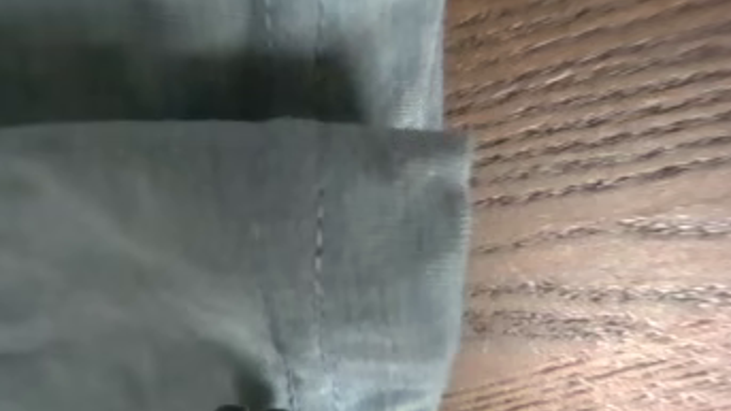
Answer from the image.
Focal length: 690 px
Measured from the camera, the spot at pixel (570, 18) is 9cm away.
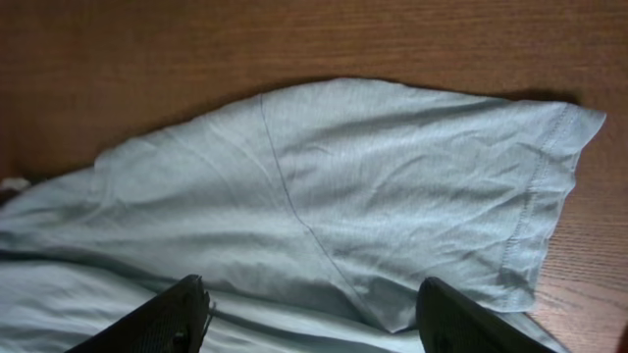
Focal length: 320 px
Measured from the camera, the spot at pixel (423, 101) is 22cm away.
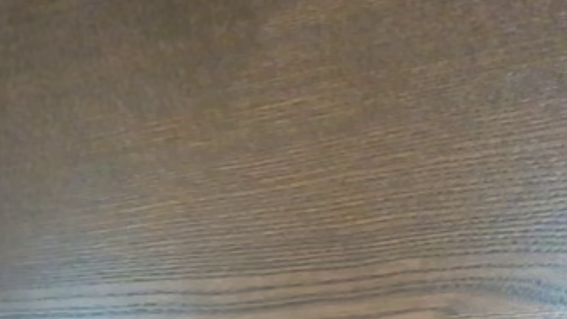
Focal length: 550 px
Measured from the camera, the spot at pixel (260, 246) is 26cm away.
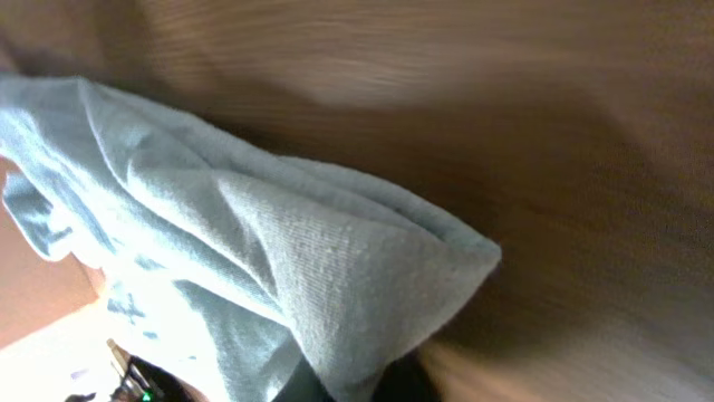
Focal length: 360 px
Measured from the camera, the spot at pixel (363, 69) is 7cm away.
